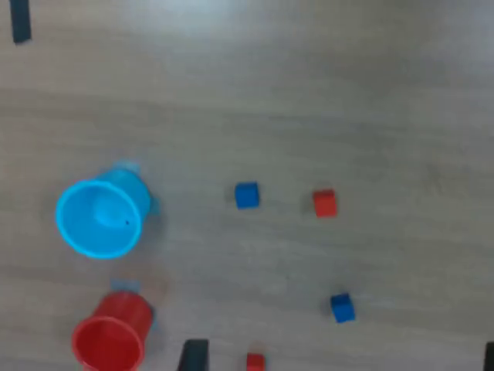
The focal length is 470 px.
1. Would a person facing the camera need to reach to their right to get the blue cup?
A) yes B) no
A
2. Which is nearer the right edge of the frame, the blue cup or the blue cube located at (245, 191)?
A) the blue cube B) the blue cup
A
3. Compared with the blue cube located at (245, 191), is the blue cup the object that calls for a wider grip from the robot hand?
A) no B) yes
B
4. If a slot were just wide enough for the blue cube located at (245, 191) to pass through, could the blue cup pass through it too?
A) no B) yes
A
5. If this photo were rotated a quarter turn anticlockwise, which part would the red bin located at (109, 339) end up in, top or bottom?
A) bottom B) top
A
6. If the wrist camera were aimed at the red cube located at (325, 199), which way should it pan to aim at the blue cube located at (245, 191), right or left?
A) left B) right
A
